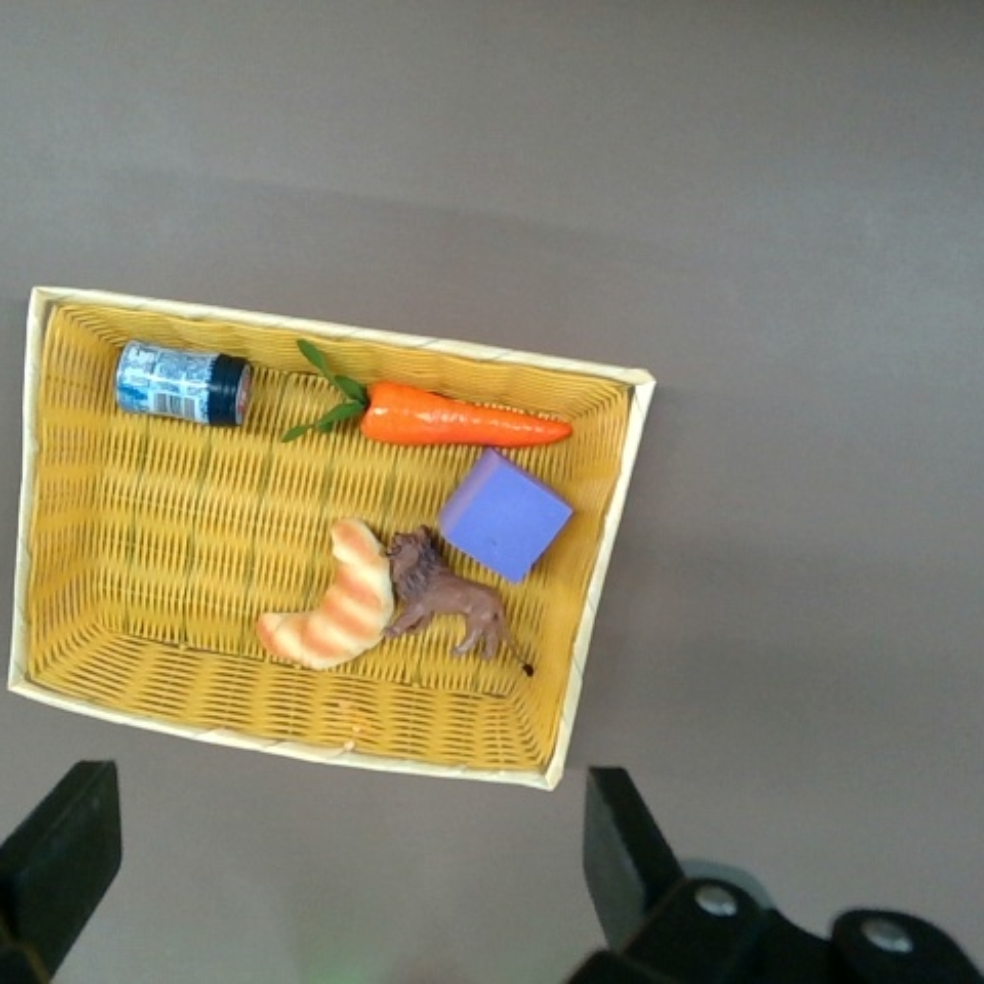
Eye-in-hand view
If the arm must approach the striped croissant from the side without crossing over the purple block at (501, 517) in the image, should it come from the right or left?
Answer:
left
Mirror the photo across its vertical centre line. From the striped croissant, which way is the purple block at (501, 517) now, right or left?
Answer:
left
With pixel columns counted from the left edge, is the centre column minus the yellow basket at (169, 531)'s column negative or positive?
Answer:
positive
